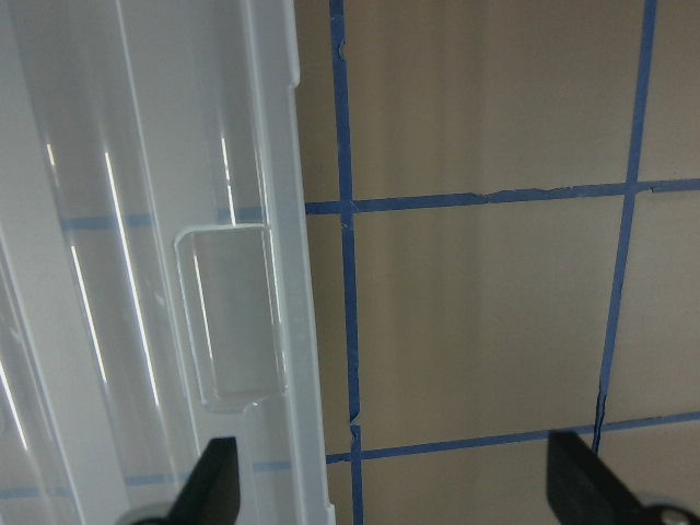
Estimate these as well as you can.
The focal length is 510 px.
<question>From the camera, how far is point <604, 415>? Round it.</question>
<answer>20 inches.</answer>
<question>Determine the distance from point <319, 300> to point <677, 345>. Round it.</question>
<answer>14 inches.</answer>
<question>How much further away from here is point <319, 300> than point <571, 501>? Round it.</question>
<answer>12 inches.</answer>
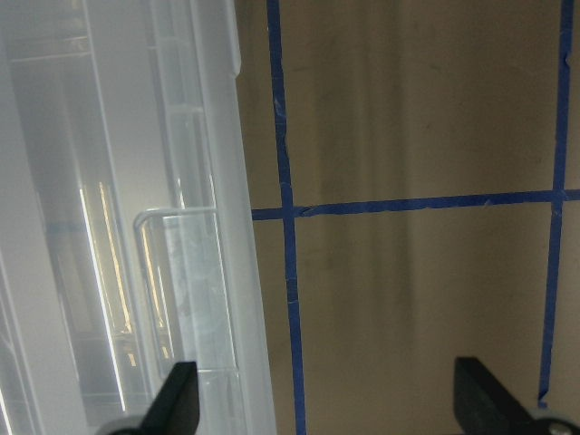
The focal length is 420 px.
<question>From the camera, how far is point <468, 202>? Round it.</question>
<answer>15 inches.</answer>
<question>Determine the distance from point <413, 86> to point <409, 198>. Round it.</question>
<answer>4 inches.</answer>
